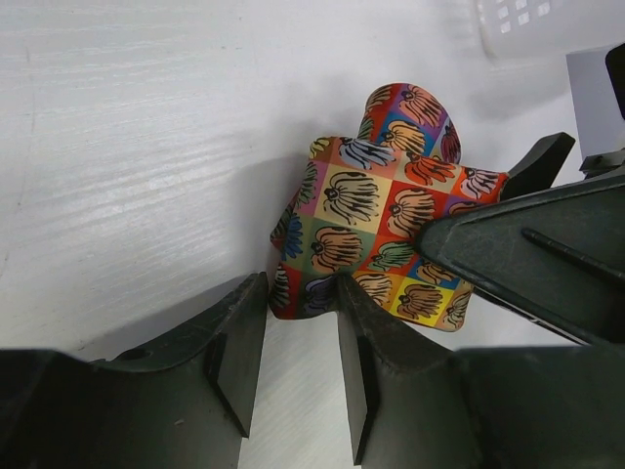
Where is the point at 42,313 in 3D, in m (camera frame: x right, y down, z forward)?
(-0.077, 0.020, 0.106)

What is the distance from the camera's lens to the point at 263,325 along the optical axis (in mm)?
150

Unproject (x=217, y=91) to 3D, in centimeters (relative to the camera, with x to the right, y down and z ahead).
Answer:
(-3.7, -5.7, 14.5)

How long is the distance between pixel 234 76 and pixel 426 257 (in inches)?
3.97

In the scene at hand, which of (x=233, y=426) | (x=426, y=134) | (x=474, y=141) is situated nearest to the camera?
(x=233, y=426)

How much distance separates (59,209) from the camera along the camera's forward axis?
0.360 feet

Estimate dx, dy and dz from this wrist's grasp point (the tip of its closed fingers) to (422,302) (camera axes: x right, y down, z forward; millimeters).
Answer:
(49, 9, 5)

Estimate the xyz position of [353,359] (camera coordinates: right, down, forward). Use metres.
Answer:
(0.010, 0.031, 0.099)

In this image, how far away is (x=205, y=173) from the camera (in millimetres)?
140

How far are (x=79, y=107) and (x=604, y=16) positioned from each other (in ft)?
0.963

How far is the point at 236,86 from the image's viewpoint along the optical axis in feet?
0.494

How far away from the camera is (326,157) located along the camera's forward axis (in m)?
0.137

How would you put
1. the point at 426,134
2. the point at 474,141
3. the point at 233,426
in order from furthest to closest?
the point at 474,141 > the point at 426,134 > the point at 233,426

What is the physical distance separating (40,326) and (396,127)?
134 millimetres

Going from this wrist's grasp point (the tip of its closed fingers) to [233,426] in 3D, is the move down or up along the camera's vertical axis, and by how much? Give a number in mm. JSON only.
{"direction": "down", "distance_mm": 32}

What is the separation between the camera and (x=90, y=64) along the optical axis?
4.60 inches

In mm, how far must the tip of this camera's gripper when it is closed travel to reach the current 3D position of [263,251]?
20

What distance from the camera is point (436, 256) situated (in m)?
0.127

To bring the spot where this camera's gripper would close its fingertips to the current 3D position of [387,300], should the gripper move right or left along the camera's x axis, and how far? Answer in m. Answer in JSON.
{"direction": "right", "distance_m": 0.035}

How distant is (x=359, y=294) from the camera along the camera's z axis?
118mm

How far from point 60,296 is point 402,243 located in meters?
0.111

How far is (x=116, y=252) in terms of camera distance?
0.119 m

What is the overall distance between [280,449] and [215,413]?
0.090 metres

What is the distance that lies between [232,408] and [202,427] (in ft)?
0.082

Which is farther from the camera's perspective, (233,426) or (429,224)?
(429,224)

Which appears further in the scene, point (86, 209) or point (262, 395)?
point (262, 395)

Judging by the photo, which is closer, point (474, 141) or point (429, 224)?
point (429, 224)
